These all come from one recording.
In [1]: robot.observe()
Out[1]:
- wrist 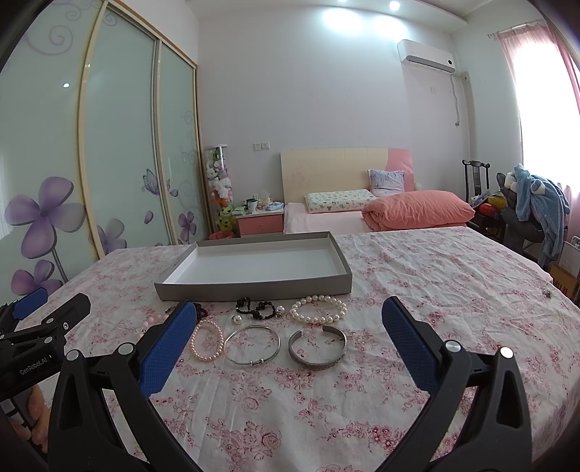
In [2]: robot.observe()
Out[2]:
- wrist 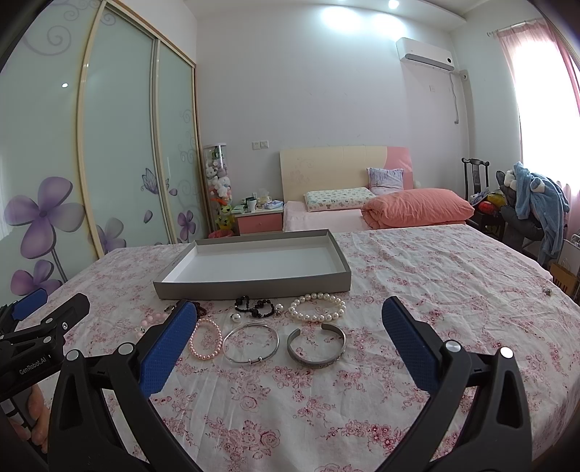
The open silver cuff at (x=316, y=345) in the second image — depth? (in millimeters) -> About 232 millimeters.
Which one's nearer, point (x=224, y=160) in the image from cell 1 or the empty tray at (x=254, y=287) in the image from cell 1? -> The empty tray at (x=254, y=287) in the image from cell 1 is closer.
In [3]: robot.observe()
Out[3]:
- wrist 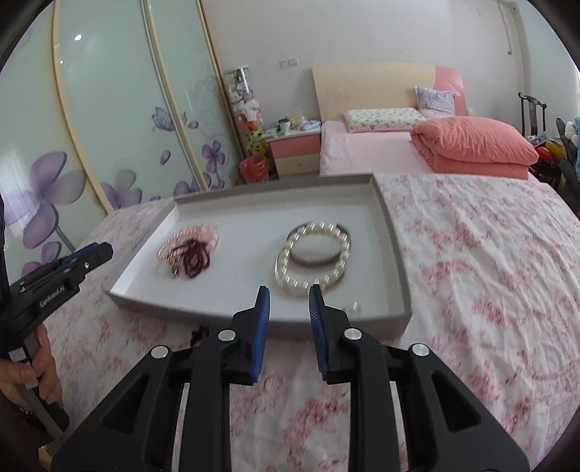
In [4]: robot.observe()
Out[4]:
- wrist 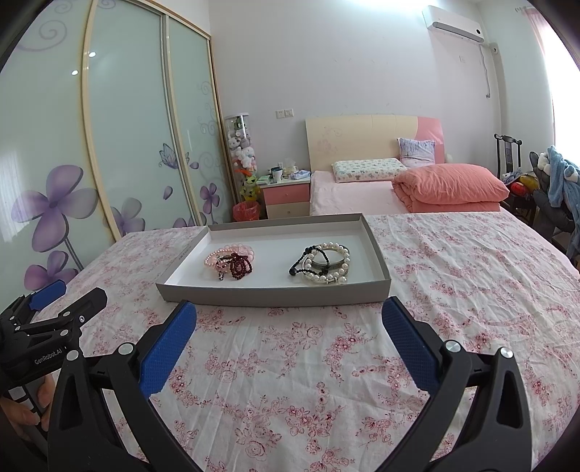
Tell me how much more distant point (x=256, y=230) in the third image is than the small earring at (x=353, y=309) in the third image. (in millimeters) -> Around 112 millimeters, I think.
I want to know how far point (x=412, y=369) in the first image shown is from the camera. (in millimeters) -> About 67 millimeters.
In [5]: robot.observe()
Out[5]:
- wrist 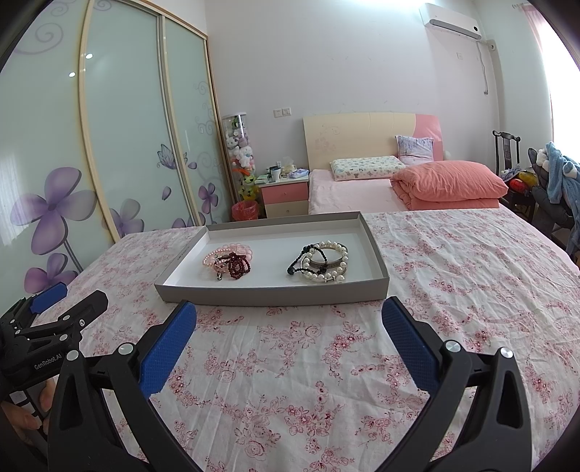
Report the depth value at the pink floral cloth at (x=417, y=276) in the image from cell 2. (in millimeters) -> About 337 millimeters from the camera.
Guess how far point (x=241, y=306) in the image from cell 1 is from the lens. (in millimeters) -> Approximately 319 millimeters.
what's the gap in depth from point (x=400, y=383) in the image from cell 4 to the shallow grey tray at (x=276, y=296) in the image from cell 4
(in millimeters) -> Around 108 millimeters, I think.
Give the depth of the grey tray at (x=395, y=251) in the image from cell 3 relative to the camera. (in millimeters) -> Close to 175 millimeters.
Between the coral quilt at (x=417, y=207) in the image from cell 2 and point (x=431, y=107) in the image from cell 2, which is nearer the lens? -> The coral quilt at (x=417, y=207) in the image from cell 2 sits closer.
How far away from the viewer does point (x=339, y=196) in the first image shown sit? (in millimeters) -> Depth: 2058 millimeters.
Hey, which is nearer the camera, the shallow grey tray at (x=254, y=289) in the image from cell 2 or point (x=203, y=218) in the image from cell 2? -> Closer: the shallow grey tray at (x=254, y=289) in the image from cell 2
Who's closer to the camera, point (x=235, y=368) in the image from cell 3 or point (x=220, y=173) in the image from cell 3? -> Going with point (x=235, y=368) in the image from cell 3.
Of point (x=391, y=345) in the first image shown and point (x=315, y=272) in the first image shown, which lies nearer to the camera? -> Point (x=391, y=345) in the first image shown is the nearer one.
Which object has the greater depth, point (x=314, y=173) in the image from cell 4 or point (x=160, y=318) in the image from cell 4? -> The more distant is point (x=314, y=173) in the image from cell 4.
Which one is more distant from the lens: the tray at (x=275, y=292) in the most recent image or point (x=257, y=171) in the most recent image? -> Point (x=257, y=171) in the most recent image is further away.
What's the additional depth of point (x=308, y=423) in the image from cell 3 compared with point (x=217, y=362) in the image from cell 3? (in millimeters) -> Depth difference is 47 millimeters.
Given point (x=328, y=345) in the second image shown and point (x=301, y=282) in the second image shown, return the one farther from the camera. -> Point (x=301, y=282) in the second image shown is further away.
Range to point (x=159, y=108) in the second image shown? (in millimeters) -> Close to 1370 millimeters.
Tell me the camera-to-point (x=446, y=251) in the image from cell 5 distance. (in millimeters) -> 310 millimeters or so.
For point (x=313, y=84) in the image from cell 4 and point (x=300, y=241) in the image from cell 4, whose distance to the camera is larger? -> That would be point (x=313, y=84) in the image from cell 4.
